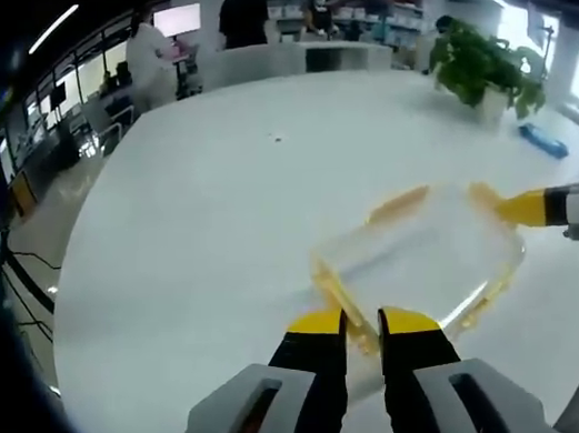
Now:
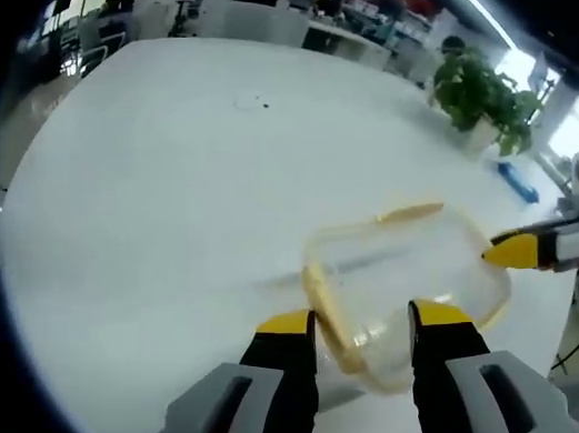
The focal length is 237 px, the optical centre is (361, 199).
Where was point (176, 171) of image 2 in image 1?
[209, 215]
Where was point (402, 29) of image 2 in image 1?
[396, 22]
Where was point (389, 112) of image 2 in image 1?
[397, 109]
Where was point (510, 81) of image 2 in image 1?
[504, 43]
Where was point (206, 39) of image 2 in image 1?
[210, 92]
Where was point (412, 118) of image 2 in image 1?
[421, 106]
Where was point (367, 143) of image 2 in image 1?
[377, 145]
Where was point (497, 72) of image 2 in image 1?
[487, 39]
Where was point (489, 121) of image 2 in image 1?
[496, 89]
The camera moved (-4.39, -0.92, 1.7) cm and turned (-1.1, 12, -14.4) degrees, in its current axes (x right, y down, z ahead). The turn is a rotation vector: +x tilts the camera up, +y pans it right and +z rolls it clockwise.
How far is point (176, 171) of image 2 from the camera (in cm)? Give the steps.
Same point in image 1: (209, 215)
Lens distortion: too large to triangulate
Depth ≈ 19.9 cm
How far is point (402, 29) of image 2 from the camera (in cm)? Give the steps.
Same point in image 1: (396, 22)
Lens distortion: too large to triangulate
Depth ≈ 380.5 cm
